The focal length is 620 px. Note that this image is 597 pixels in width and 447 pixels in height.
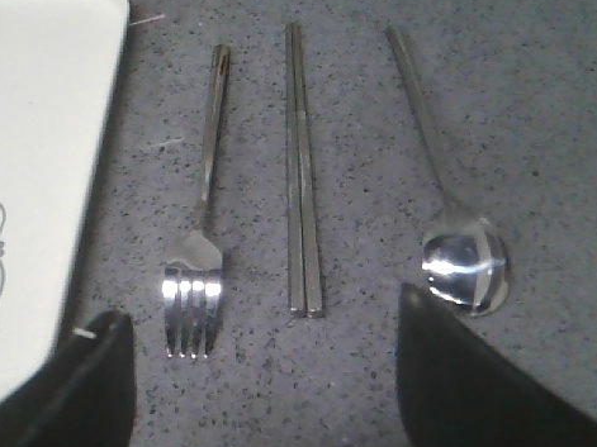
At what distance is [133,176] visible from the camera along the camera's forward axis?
11.84 inches

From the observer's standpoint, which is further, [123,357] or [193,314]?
[193,314]

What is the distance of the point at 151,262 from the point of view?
0.28 m

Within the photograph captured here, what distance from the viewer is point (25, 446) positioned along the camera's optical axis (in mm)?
71

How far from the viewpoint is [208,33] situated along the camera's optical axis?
1.185ft

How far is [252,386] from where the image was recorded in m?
0.25

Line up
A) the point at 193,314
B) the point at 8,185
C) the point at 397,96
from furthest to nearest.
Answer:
1. the point at 397,96
2. the point at 8,185
3. the point at 193,314

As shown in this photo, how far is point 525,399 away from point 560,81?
304 mm

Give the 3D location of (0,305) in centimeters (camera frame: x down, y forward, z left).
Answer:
(3.5, 25.9, 12.5)

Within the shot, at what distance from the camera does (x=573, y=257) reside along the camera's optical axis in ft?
0.94

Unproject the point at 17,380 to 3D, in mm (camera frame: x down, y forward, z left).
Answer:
(61, 242, 109)

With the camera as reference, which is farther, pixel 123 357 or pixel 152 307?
pixel 152 307

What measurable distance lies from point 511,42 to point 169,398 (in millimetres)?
271

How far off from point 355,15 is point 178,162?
150 millimetres

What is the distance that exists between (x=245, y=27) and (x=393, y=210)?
0.497ft

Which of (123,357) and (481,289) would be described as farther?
(481,289)

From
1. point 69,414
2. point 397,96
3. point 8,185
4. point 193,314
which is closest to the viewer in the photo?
point 69,414

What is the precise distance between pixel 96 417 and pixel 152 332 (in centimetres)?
16.7

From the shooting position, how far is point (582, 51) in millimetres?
361

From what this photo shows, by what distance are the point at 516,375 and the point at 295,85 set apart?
0.873 ft

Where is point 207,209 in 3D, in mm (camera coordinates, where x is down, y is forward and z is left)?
(-7, 292, 43)

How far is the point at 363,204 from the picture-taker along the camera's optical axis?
0.30 m

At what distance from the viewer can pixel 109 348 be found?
98 millimetres
